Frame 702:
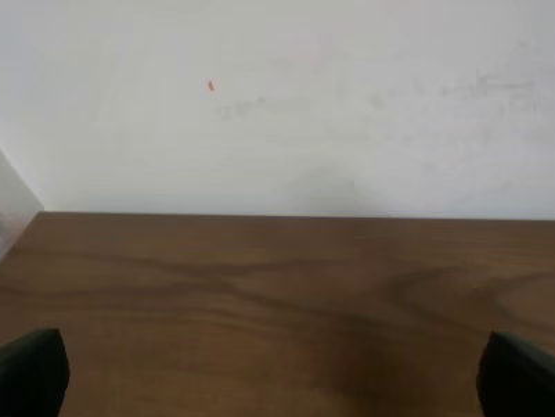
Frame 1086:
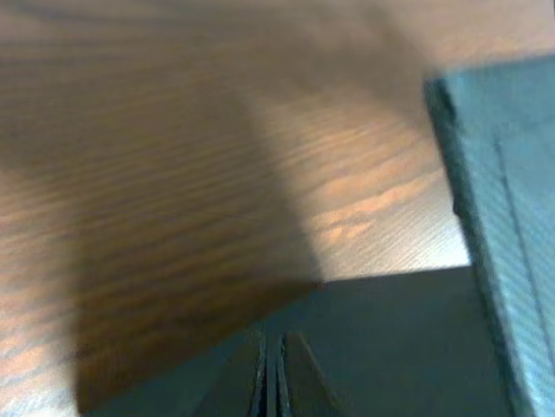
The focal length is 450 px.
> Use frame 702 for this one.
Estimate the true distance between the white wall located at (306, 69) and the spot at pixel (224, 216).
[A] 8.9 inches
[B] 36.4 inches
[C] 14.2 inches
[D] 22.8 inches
A
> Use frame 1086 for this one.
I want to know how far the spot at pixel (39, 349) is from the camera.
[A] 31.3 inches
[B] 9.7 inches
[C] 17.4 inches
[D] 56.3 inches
B
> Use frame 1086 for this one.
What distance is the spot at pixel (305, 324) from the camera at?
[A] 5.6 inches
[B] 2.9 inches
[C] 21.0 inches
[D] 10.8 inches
D
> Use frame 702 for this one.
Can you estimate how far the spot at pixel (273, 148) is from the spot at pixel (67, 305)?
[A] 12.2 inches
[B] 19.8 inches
A
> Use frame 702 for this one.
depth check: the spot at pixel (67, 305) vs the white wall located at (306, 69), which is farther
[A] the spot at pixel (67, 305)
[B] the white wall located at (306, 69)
A
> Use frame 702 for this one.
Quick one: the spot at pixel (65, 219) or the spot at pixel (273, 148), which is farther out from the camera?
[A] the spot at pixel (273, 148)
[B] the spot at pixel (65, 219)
B
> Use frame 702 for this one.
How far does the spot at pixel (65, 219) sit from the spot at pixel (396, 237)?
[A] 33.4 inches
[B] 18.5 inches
B
